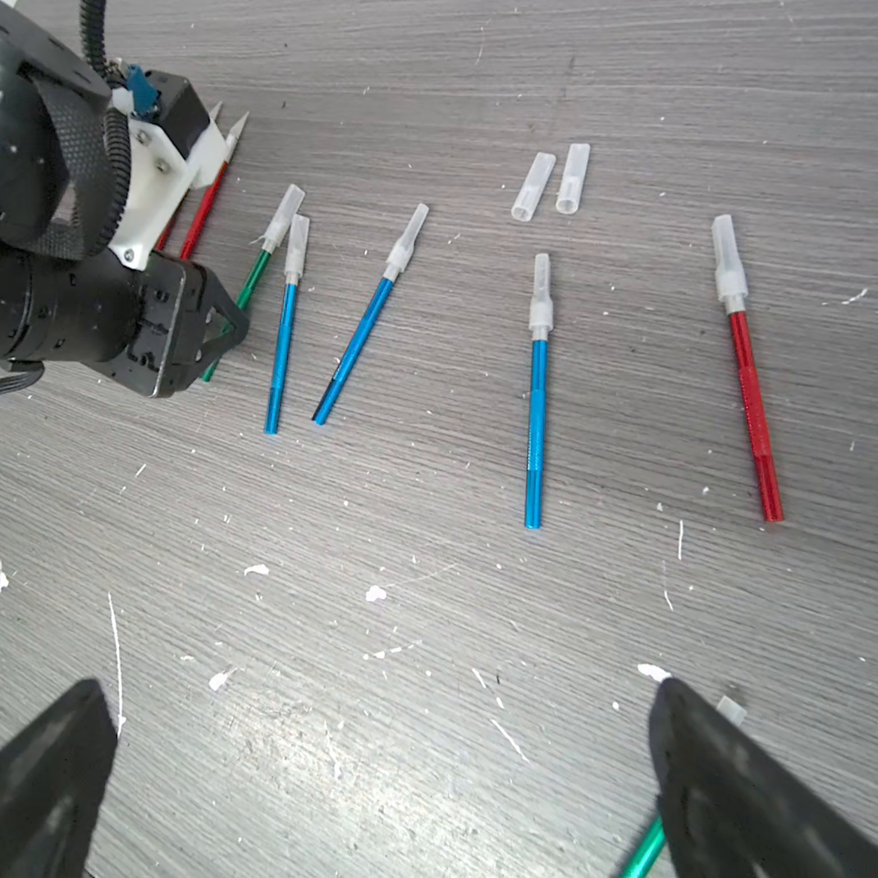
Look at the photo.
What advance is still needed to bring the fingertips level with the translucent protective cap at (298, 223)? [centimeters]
32.8
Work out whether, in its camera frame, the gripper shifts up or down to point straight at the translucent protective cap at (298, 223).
up
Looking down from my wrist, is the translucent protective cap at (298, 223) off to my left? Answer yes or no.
Yes.
